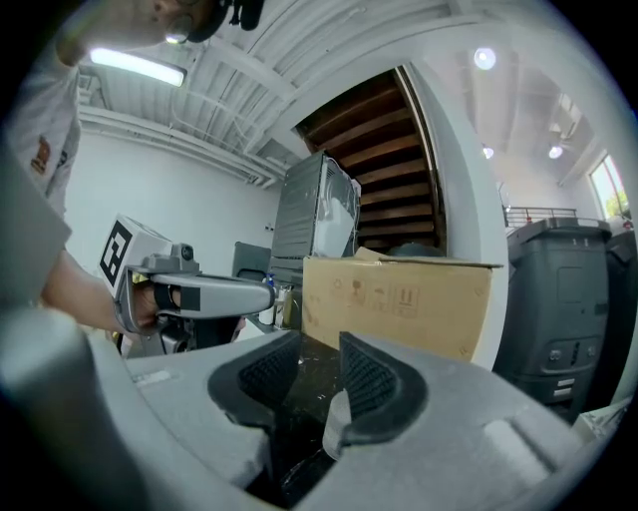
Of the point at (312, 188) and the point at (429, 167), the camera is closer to the point at (312, 188).
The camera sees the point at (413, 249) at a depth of 116 centimeters.
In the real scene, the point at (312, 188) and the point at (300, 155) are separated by 140 centimeters, point to point.
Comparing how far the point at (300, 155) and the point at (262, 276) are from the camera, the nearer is the point at (300, 155).
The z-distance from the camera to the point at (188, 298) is 9 centimeters.
